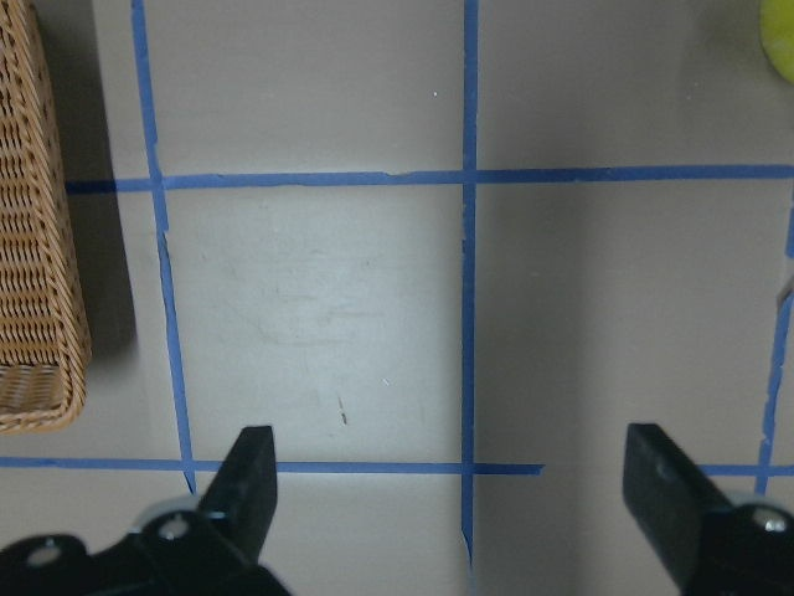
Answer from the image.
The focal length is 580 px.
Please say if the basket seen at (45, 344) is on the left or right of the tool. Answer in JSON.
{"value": "left"}
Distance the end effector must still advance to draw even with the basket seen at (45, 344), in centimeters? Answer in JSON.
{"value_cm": 29.0}
